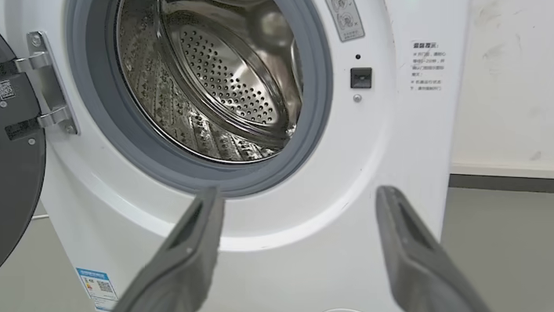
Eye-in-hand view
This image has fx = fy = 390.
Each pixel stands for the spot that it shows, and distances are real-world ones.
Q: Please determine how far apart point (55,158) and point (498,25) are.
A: ~36.0 in
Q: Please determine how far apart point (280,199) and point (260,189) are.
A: ~1.2 in
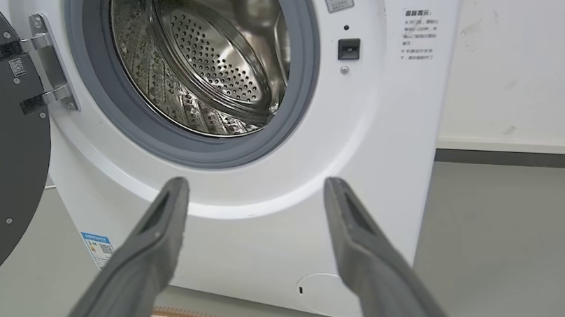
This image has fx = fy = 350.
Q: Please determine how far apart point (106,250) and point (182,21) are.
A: ~20.7 in
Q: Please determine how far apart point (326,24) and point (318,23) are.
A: ~0.4 in
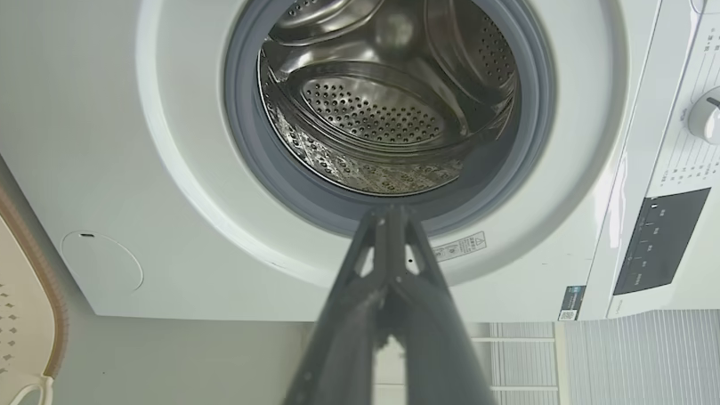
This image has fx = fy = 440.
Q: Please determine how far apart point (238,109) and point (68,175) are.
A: ~9.0 in
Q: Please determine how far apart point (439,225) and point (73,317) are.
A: ~22.0 in
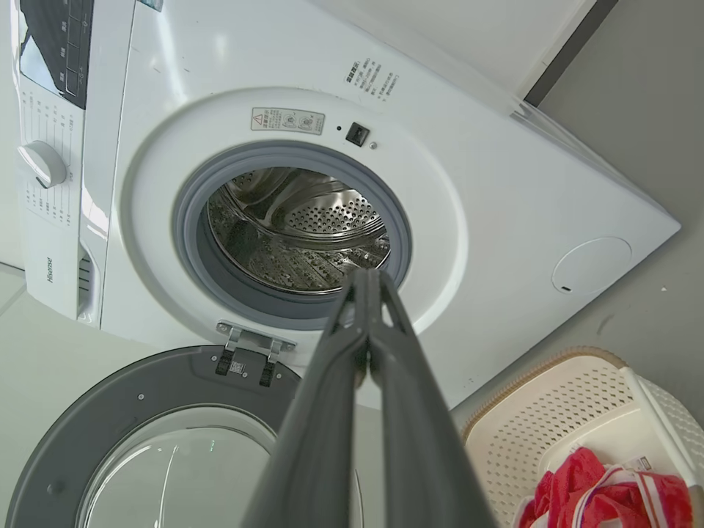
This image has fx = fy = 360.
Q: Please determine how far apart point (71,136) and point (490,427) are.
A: ~27.0 in
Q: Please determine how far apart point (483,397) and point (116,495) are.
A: ~25.4 in
